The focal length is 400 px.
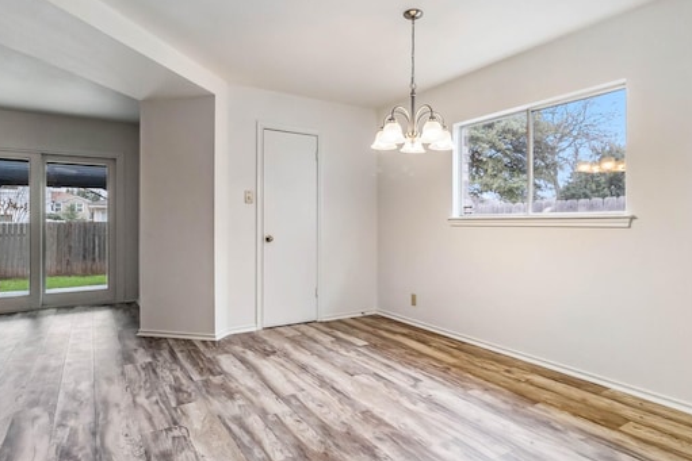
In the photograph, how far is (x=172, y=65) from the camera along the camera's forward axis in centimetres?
318

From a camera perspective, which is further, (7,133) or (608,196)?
(7,133)

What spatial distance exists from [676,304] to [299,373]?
2497 millimetres

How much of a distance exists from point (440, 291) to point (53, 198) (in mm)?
5124

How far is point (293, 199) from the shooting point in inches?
172

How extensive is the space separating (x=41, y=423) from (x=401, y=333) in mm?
2914

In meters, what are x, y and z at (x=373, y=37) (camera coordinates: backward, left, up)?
(-2.98, -0.20, 1.43)

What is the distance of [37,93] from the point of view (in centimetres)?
437

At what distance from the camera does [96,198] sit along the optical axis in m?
5.58

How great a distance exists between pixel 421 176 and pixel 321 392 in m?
2.49

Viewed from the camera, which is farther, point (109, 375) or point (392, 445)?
point (109, 375)

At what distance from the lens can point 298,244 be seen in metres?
4.40

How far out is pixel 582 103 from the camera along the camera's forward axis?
294 centimetres

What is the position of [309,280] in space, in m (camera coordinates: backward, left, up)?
(-4.47, 0.41, -0.57)

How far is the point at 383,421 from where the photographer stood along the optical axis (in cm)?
226

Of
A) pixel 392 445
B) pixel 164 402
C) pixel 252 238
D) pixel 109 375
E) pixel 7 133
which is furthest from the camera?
pixel 7 133

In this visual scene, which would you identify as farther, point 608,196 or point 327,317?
point 327,317

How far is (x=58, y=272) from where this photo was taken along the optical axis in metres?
5.36

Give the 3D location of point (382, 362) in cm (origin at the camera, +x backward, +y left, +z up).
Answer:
(-320, -30, -107)

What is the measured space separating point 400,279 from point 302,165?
5.54ft

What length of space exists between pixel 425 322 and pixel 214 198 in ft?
8.19

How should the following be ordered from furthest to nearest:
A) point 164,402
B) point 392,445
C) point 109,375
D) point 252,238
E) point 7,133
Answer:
1. point 7,133
2. point 252,238
3. point 109,375
4. point 164,402
5. point 392,445

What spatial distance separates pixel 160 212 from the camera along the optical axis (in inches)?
156
